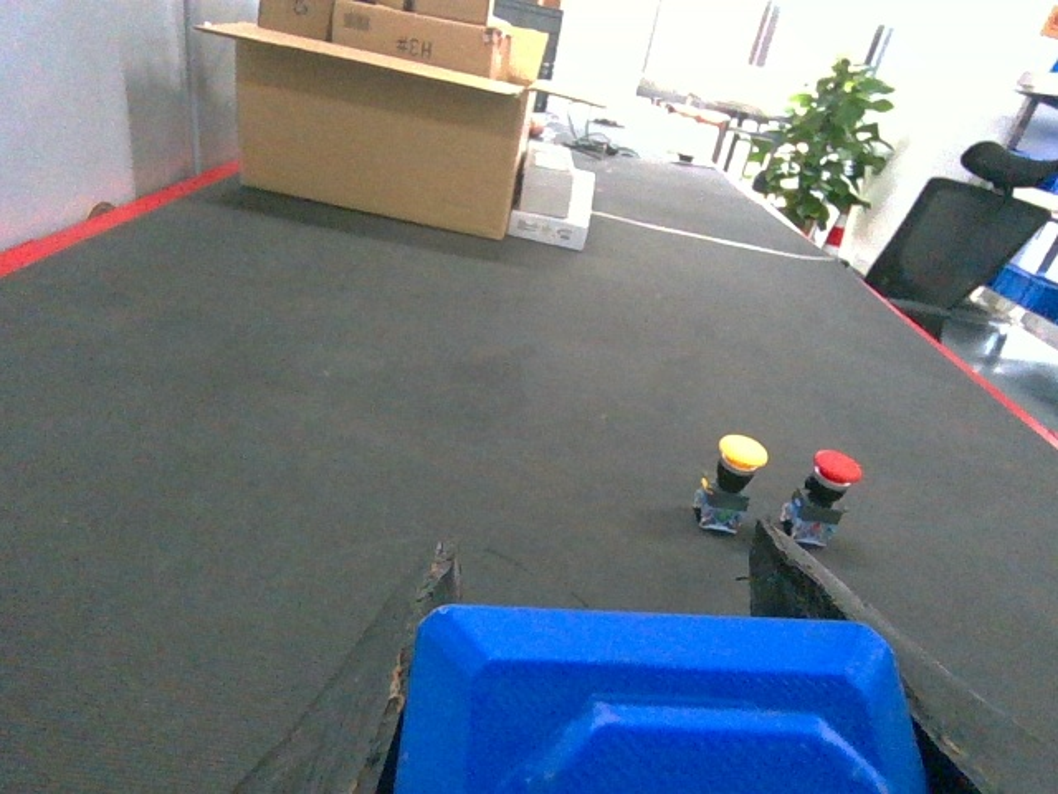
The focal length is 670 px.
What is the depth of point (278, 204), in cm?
108.4
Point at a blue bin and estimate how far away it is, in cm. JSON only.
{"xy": [556, 702], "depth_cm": 5.9}
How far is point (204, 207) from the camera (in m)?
0.999
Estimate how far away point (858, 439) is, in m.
0.773
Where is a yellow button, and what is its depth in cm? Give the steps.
Position in the image: (744, 454)
Edge pixels: (726, 436), (758, 468)
Apparent size = √((758 − 726)² + (468 − 436)²) = 45 px
Physical size ≈ 3.4 cm
Distance from the camera = focal length × physical size ÷ apparent size = 670 × 3.4 ÷ 45 = 50.6 cm
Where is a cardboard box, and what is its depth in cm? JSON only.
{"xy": [567, 232], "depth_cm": 118.4}
